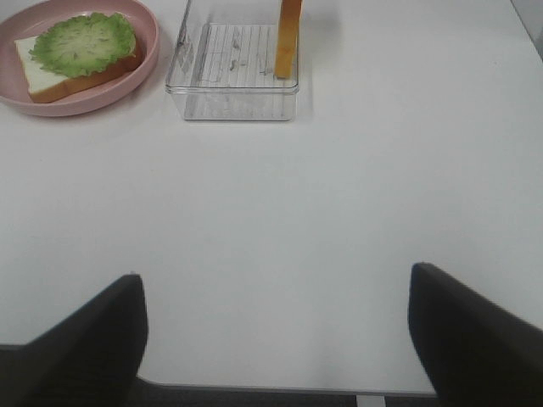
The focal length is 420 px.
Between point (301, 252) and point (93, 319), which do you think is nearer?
point (93, 319)

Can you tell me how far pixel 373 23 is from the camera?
53.6cm

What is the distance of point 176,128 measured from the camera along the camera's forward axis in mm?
444

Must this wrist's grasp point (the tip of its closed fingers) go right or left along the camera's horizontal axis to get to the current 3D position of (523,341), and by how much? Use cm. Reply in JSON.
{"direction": "right", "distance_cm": 4.6}

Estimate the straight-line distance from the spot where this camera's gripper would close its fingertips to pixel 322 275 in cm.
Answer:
23.3

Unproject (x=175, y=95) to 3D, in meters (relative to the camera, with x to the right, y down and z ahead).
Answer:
(-0.095, -0.092, 0.420)

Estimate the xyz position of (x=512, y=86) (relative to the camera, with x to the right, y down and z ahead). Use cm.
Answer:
(26.2, -11.1, 46.5)

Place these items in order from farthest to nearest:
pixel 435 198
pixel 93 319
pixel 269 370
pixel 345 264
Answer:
pixel 435 198 > pixel 345 264 > pixel 269 370 > pixel 93 319

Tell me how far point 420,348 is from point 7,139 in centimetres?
46.2

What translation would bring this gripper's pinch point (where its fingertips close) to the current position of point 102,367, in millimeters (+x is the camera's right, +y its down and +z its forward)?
(-37, 7, -28)

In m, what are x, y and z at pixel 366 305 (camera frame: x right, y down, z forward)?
(0.073, 0.091, 0.332)

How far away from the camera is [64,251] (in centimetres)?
36.6

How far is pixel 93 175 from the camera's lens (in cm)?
41.2

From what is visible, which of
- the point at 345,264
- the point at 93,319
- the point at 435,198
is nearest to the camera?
the point at 93,319

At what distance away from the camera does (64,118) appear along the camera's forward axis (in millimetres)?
457

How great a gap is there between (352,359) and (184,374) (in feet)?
0.399

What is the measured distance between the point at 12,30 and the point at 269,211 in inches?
15.75

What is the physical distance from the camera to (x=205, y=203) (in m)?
0.390

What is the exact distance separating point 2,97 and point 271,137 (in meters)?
0.273

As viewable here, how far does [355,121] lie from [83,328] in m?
0.390

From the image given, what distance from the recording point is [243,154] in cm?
42.1

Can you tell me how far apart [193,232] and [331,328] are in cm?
14.2

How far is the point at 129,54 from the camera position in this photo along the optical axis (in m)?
0.472

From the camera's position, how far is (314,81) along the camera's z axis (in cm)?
47.9

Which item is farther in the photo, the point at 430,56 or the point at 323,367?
the point at 430,56

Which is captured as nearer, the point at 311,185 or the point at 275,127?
the point at 311,185

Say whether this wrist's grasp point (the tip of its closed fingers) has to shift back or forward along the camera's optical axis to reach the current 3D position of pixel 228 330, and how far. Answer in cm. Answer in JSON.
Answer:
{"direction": "forward", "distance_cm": 20.3}
